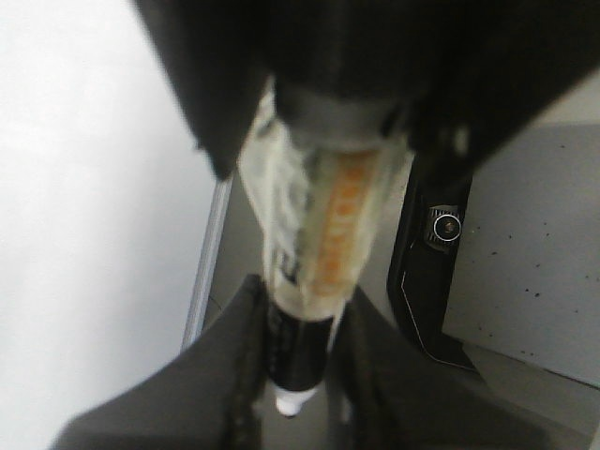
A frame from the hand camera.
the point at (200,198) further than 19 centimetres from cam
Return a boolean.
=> True
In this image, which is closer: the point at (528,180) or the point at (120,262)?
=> The point at (120,262).
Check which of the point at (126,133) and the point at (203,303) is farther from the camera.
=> The point at (203,303).
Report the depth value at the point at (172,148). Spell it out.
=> Thirty-five centimetres.
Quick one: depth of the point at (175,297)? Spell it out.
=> Thirty-seven centimetres.
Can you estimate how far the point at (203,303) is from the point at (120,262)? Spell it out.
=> Nine centimetres.
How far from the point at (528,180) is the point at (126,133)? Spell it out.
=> Fifty-seven centimetres.
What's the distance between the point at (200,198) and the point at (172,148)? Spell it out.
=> Five centimetres.
